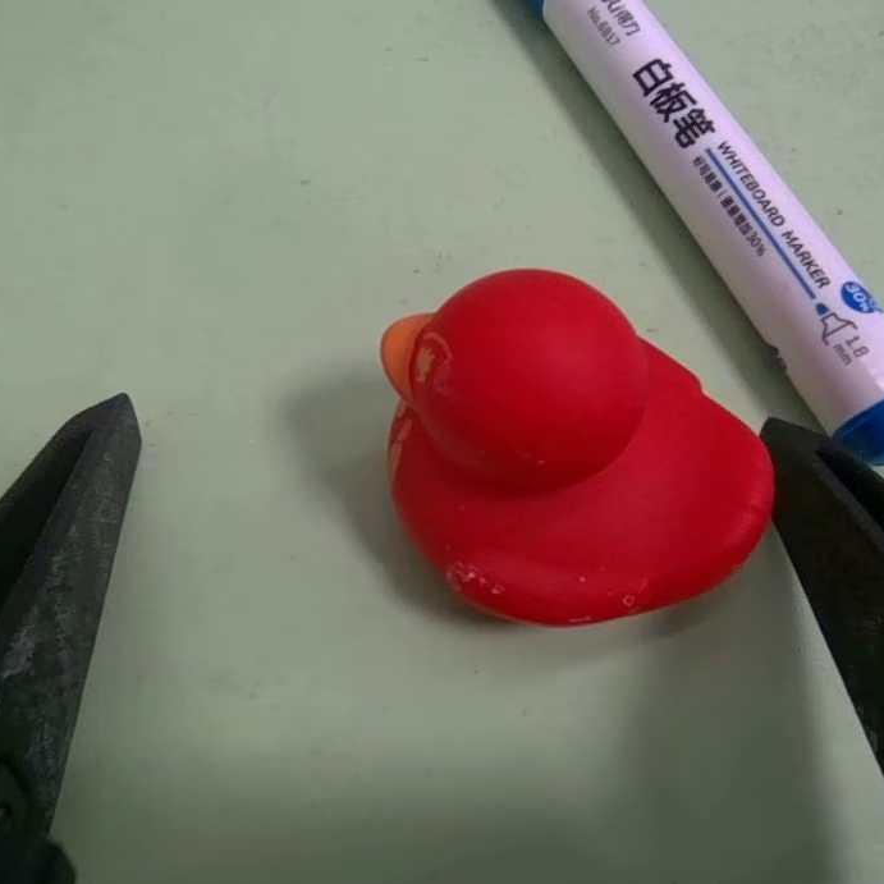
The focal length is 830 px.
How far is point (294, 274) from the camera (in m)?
0.141
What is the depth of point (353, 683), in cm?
11.7
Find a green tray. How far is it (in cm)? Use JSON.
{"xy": [129, 196], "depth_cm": 14.5}
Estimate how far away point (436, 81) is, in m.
0.159
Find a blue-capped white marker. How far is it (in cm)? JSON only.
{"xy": [862, 379], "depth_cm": 12.4}
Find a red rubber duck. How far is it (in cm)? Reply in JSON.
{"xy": [578, 477], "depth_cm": 10.1}
